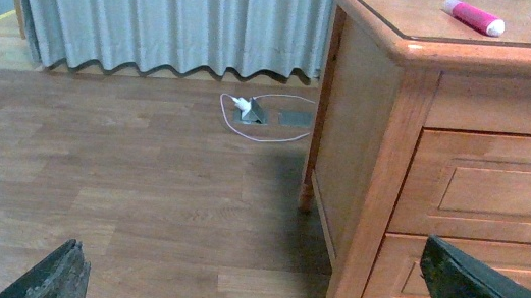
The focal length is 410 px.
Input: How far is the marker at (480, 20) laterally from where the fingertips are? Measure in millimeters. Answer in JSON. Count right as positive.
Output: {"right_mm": 266}
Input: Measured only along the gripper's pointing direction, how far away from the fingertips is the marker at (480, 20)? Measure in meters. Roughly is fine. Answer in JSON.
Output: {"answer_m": 0.35}
